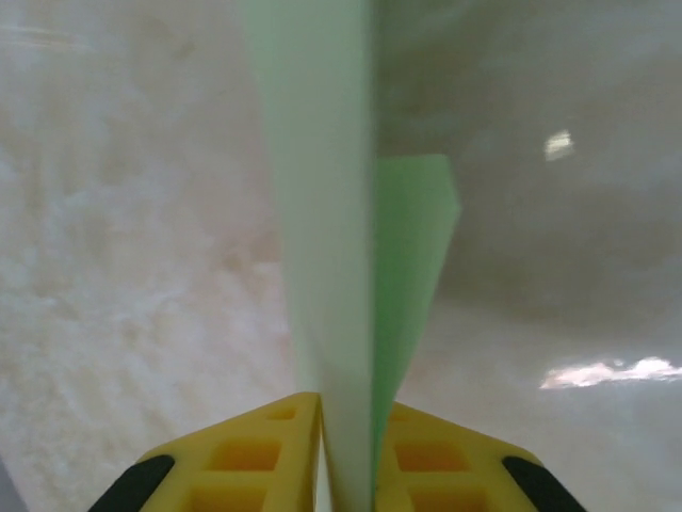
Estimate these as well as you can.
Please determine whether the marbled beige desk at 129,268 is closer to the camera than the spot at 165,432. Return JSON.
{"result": true}
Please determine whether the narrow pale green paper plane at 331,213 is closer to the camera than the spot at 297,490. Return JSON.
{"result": false}
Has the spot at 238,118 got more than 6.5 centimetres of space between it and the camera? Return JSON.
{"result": true}
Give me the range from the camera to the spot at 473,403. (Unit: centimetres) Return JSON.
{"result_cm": 12.4}
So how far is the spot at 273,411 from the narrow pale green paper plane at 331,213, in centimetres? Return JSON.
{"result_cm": 6.7}
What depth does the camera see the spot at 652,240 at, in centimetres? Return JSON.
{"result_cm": 8.9}
